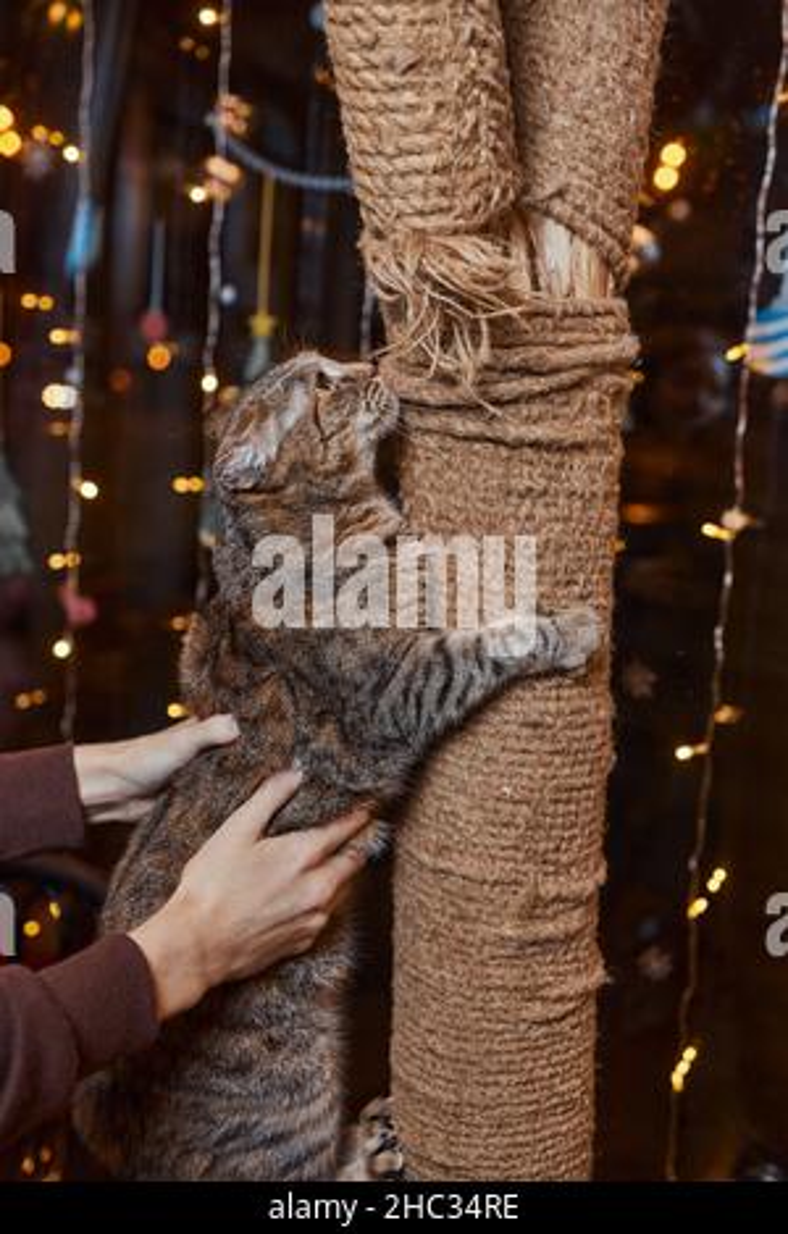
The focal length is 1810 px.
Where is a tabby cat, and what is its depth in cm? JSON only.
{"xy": [345, 757], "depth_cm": 106.0}
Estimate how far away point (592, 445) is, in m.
0.974
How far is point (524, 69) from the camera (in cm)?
94.4
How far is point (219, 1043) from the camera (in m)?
1.073
